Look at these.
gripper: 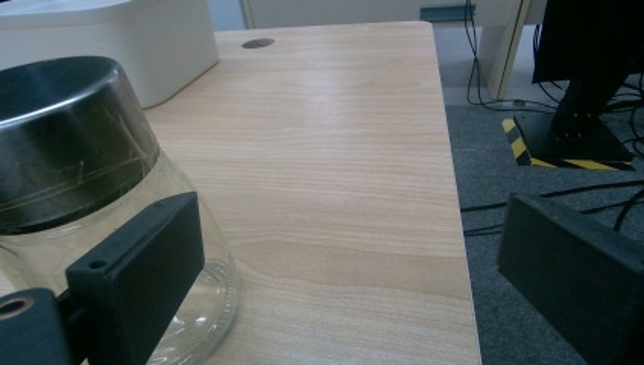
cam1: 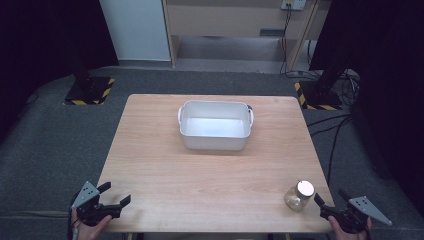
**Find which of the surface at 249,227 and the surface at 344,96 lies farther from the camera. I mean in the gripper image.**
the surface at 344,96

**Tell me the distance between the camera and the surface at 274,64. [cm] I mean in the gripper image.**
40.5 cm

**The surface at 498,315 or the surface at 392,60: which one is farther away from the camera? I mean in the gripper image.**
the surface at 498,315

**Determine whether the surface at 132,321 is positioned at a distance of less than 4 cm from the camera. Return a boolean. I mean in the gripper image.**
false

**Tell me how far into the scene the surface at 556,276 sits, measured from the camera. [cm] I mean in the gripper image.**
7.4 cm

